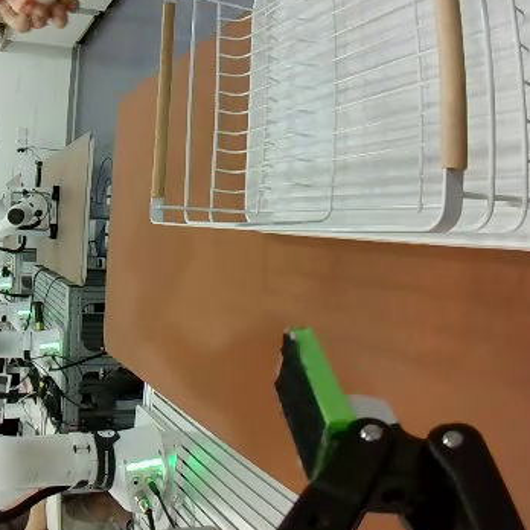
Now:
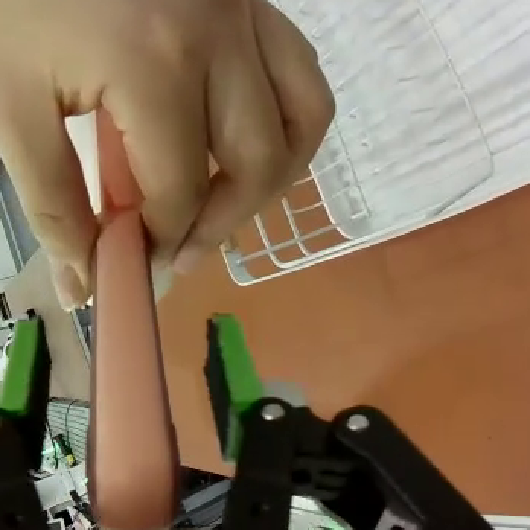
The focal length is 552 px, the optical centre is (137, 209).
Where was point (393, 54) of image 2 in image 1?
[321, 111]
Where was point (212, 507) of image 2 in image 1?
[128, 416]
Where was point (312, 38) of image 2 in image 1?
[284, 74]
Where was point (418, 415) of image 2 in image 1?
[246, 371]
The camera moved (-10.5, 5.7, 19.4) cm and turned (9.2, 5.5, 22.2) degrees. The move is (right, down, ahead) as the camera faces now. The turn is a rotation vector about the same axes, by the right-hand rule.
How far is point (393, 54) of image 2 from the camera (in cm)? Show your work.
Match in image 1: (321, 111)
Lens distortion: too large to triangulate
Depth: about 41.2 cm
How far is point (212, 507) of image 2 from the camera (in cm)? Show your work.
Match in image 1: (128, 416)
Lens distortion: too large to triangulate
Depth: about 196.1 cm
